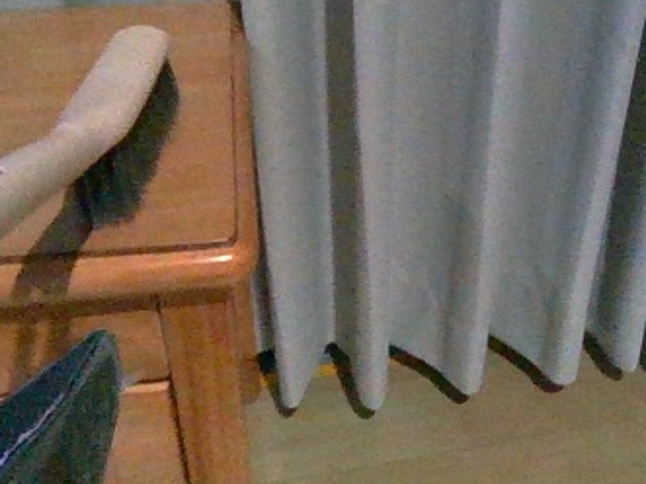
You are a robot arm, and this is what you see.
**Forward distance along the gripper's pointing direction, fingertips to the brush seen at (34, 149)? A rough figure will do.**
About 20 cm.

**What lateral correction lines the TCP up with the brush seen at (34, 149)? A rough figure will do.**
14 cm left.

